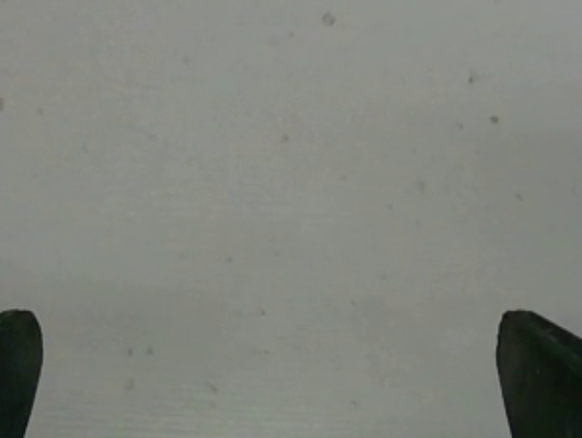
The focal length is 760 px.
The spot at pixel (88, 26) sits 369 millimetres from the camera.
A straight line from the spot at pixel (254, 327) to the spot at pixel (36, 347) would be 189 millimetres long.
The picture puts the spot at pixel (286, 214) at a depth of 363 millimetres.
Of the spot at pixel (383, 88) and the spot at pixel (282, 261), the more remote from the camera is the spot at pixel (383, 88).
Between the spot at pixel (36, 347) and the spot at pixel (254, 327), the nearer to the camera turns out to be the spot at pixel (36, 347).
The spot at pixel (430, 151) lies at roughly 407 millimetres from the camera.
